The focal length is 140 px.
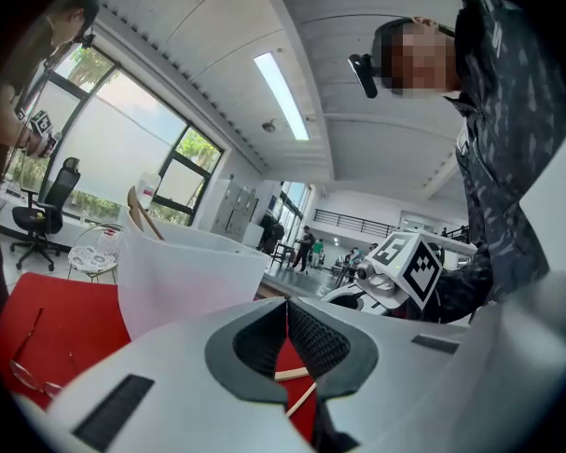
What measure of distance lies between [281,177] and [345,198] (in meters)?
2.15

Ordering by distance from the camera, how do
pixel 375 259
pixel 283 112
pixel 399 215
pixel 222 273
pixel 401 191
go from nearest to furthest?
pixel 375 259, pixel 222 273, pixel 283 112, pixel 401 191, pixel 399 215

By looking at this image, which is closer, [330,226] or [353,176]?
[353,176]

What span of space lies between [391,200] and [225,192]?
14.864 feet

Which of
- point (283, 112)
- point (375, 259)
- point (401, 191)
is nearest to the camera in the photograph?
point (375, 259)

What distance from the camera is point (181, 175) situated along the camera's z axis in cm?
234.4

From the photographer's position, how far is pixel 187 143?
220.9cm

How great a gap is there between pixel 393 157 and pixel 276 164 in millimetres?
2708

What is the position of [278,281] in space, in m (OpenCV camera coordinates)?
(-0.113, 1.286, 3.211)

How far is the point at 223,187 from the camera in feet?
8.19

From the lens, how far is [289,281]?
3.39m

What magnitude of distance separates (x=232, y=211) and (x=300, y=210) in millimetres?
2375

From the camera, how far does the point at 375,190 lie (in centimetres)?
263.1

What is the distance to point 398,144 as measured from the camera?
5.358 feet

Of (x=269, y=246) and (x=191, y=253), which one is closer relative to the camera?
(x=191, y=253)

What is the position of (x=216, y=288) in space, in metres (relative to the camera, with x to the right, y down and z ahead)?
(-0.140, 0.131, 0.270)

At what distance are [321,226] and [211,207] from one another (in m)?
3.16

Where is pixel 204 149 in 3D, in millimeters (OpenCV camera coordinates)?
(-1656, -1619, 2560)

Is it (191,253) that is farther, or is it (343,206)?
(343,206)

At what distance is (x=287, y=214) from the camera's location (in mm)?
4387

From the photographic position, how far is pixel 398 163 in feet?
6.53

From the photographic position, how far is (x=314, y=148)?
2517 mm

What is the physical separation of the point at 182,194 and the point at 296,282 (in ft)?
10.66
